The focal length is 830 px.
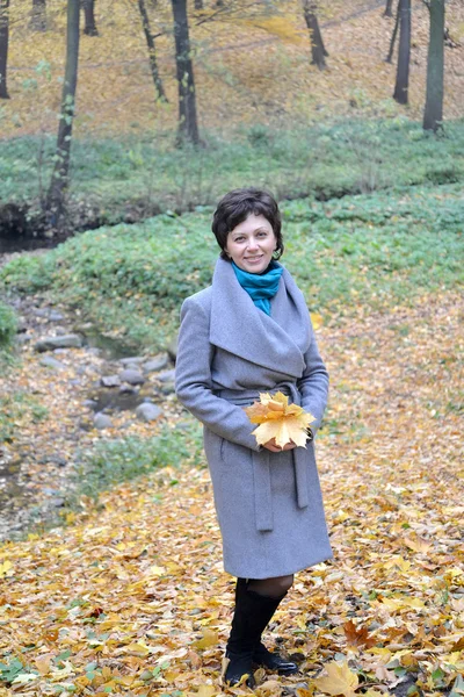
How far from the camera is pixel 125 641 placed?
12.3 feet

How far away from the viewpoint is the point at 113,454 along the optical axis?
8.06 m

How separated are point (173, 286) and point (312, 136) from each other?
9433 millimetres

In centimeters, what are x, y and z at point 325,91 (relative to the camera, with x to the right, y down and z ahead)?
(254, -699, 2259)

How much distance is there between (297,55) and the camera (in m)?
23.2

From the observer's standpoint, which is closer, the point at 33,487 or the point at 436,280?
the point at 33,487

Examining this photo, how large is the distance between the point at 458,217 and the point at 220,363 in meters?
12.7

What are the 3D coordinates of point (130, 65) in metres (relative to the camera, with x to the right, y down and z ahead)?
(-2.66, -7.41, 21.78)

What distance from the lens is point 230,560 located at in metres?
2.86

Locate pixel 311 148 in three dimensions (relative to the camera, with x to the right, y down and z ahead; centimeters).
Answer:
(192, -485, 2011)

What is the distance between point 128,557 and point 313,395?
9.14ft

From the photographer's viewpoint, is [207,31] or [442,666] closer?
[442,666]

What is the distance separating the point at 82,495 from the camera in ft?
23.7

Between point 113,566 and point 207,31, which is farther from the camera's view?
point 207,31

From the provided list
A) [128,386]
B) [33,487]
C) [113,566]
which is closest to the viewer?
[113,566]

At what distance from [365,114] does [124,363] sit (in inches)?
527

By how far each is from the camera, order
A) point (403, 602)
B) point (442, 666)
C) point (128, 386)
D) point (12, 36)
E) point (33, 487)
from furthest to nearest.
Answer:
1. point (12, 36)
2. point (128, 386)
3. point (33, 487)
4. point (403, 602)
5. point (442, 666)

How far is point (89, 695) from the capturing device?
3.22 m

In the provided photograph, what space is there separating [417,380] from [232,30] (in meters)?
15.1

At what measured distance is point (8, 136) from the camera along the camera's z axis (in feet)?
57.4

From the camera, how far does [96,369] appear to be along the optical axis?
10945mm

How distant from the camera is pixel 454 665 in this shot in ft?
9.47

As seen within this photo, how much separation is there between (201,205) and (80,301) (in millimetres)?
4827
